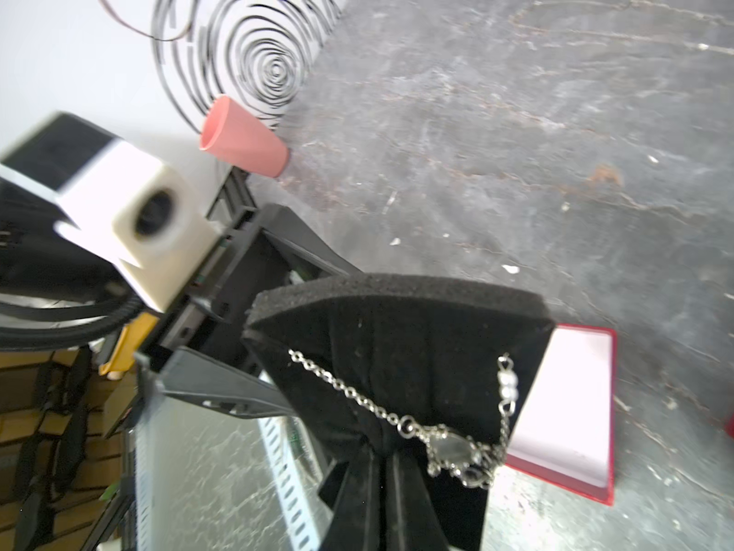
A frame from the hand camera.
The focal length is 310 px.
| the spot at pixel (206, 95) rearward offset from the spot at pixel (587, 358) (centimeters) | 35 |
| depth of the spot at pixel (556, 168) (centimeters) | 22 |
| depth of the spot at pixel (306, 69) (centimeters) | 58 |
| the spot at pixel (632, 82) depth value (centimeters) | 20 |
